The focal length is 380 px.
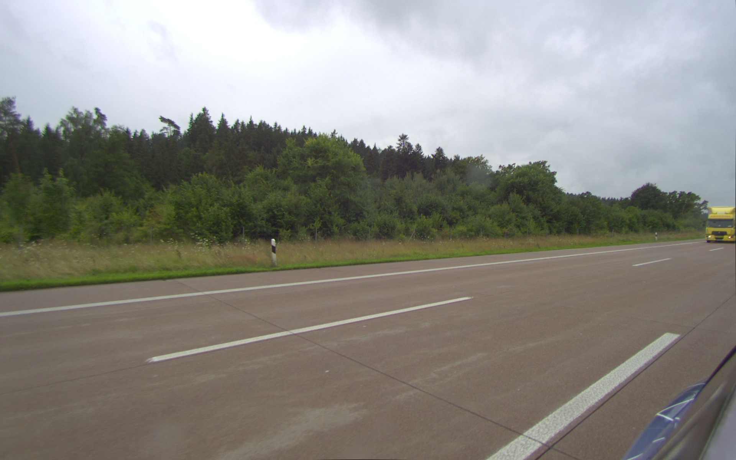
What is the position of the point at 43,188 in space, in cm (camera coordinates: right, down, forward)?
(-2085, -236, 2485)

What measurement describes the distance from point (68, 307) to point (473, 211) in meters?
47.0

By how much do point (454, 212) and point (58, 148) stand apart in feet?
203

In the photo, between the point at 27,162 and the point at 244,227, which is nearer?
the point at 244,227

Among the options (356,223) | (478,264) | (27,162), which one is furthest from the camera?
(27,162)

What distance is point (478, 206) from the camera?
50.9 metres

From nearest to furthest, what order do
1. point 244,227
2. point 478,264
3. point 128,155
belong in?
point 478,264 → point 244,227 → point 128,155

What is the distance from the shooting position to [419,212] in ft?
149

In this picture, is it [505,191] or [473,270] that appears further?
[505,191]

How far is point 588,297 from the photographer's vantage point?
319 inches

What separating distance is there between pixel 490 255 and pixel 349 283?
11817 millimetres

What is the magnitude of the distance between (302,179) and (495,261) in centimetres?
2569

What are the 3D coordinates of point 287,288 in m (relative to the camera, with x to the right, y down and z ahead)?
(-1.79, 1.42, 9.03)

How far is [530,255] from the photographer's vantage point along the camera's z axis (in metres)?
19.3

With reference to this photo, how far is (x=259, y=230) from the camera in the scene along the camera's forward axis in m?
27.8

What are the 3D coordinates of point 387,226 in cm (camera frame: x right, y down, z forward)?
(223, 5, 3462)

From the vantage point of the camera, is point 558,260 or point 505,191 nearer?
point 558,260

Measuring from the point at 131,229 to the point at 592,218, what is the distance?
67.5 metres

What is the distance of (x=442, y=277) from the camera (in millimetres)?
11143

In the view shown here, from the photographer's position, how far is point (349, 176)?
3576cm

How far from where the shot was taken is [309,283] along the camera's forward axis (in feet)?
31.9

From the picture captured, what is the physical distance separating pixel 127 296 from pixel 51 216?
23531 mm

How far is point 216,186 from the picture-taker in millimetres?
28377
